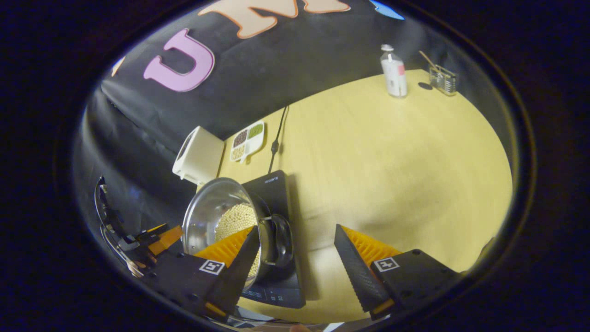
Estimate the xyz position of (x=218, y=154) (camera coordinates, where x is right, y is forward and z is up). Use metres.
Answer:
(-0.337, 0.581, 0.077)

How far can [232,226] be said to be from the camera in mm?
304

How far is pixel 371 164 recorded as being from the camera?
0.914ft

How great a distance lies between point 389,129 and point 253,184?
358mm

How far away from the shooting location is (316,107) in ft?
1.49

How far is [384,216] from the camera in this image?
21.8 centimetres

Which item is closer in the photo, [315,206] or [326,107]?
[315,206]

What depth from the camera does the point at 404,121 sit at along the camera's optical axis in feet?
0.90

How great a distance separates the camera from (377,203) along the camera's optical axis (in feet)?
0.78

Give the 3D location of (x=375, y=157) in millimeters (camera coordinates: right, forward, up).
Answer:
(168, 281, 30)

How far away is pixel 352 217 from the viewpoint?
251 mm

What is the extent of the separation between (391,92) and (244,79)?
1.512ft

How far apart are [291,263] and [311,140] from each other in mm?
333

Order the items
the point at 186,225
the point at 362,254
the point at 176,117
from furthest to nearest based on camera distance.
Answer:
the point at 176,117, the point at 186,225, the point at 362,254

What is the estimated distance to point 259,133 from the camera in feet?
1.64

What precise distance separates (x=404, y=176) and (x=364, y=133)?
6.01 inches

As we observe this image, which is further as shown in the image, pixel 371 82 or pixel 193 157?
pixel 193 157

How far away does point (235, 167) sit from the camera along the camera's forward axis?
511 mm

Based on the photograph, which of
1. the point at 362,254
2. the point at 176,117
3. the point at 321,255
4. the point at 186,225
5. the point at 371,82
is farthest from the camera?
the point at 176,117

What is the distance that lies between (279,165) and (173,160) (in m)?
0.81

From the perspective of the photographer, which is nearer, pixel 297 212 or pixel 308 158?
pixel 297 212

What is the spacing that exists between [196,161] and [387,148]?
605 mm

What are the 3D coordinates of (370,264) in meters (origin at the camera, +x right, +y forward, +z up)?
(0.050, 0.070, -0.072)
